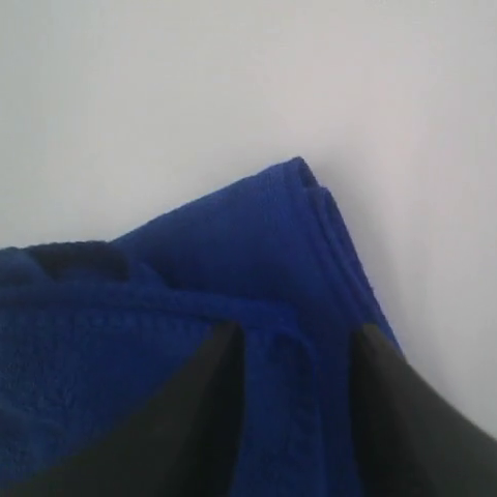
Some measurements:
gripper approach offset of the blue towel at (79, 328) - 3 centimeters
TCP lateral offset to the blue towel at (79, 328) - left by 6 centimeters
